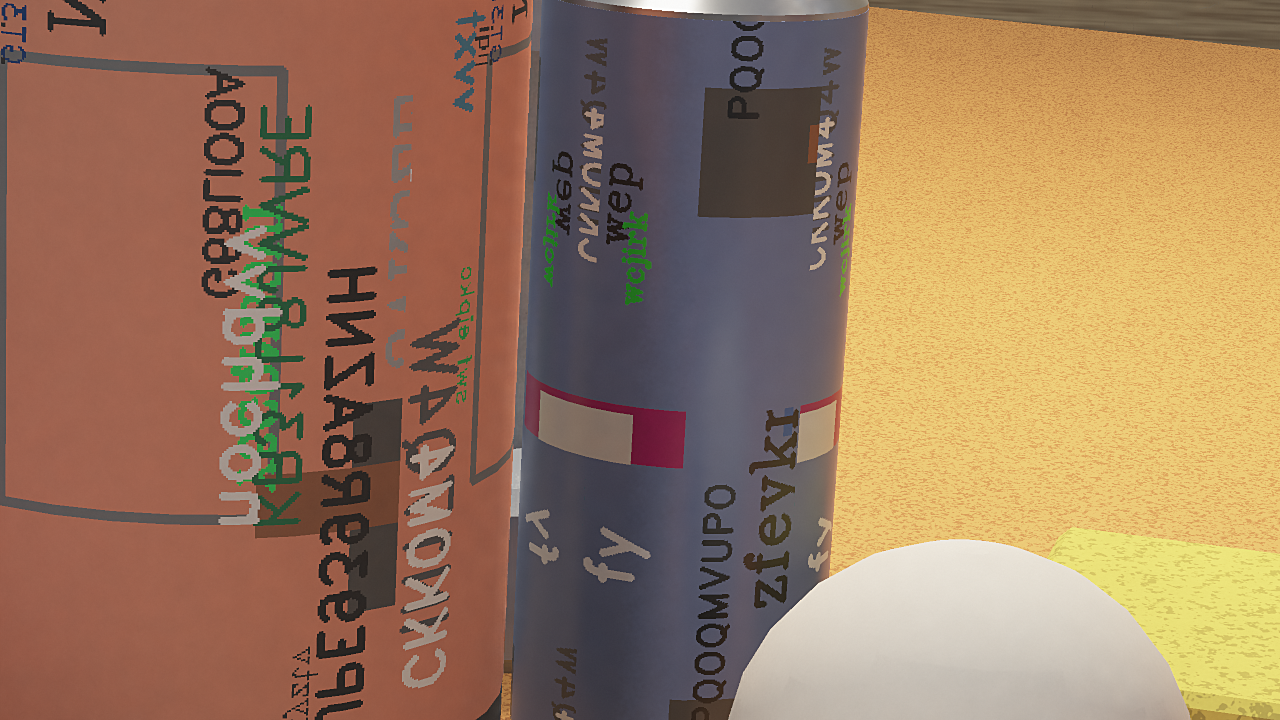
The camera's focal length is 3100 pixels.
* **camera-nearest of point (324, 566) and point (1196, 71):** point (324, 566)
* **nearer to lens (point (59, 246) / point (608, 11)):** point (59, 246)
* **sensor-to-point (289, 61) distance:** 380 millimeters
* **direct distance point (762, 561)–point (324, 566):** 122 millimeters
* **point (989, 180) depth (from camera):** 1088 millimeters
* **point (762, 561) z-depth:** 504 millimeters
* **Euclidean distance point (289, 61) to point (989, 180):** 728 millimeters
